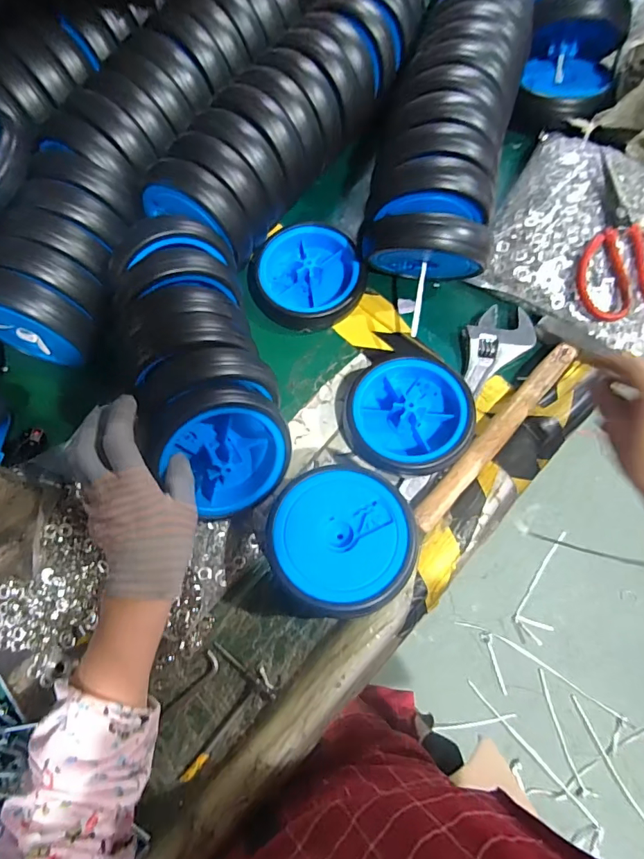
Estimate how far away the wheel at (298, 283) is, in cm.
52.7
